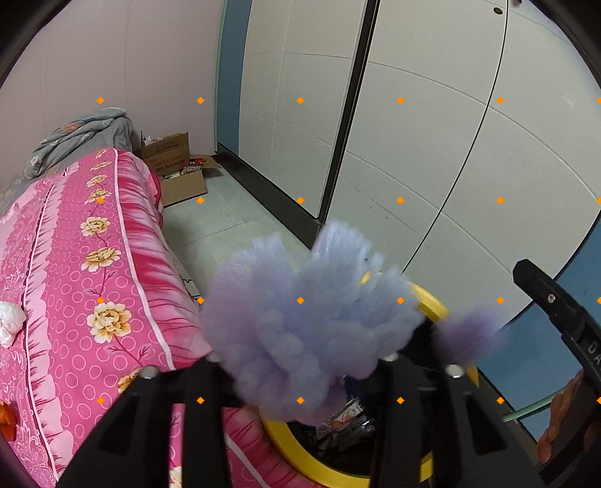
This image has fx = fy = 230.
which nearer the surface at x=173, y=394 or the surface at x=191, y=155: The surface at x=173, y=394.
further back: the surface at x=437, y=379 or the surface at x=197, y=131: The surface at x=197, y=131.
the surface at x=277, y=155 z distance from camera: 38.9 in.
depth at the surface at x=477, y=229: 17.6 in.
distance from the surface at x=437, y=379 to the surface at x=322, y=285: 2.2 in.
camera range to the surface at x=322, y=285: 2.9 in.
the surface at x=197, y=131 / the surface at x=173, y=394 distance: 66.8 in.
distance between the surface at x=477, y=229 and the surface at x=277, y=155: 34.0 in.
